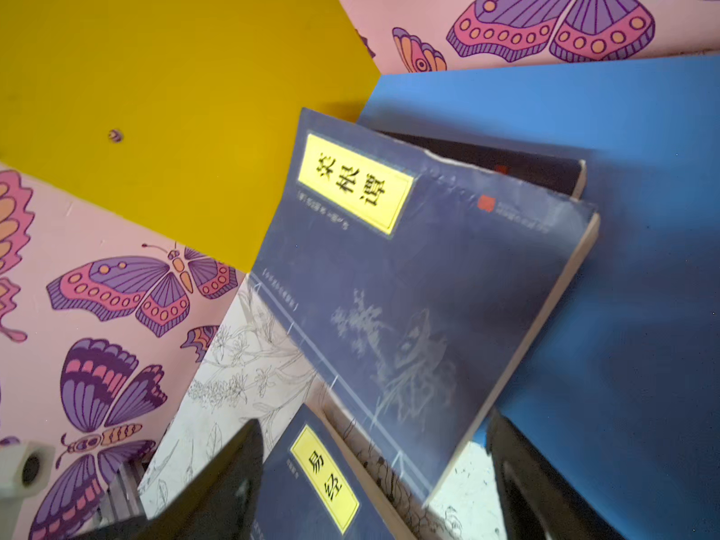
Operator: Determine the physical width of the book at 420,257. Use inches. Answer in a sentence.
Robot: The true width of the book at 420,257 is 5.1 in.
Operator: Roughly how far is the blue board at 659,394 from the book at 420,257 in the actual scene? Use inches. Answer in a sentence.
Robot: The distance of the blue board at 659,394 from the book at 420,257 is about 4.1 in.
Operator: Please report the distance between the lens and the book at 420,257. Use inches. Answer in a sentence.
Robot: From the viewpoint of this photo, the book at 420,257 is 5.9 in away.
